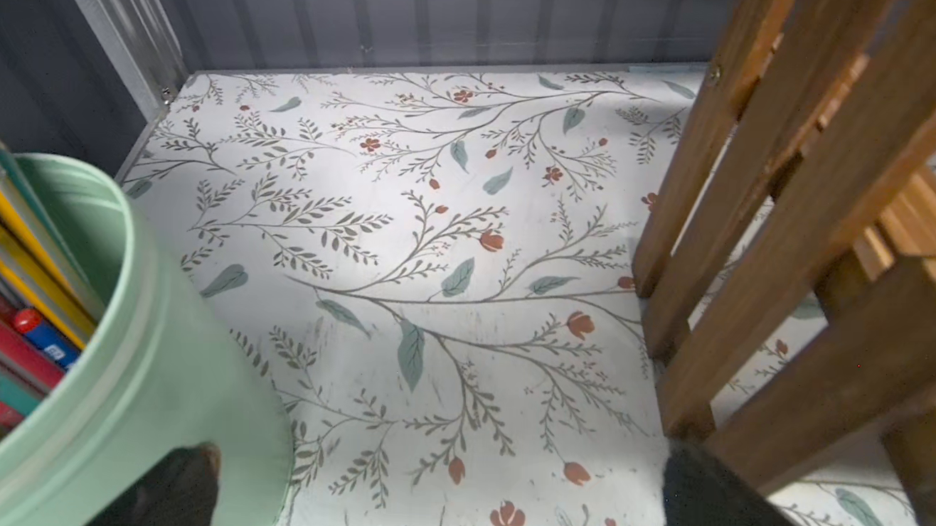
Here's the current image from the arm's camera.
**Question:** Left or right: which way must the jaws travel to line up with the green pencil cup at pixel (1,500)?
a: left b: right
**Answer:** a: left

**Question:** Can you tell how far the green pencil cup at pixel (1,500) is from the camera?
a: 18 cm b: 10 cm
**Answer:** b: 10 cm

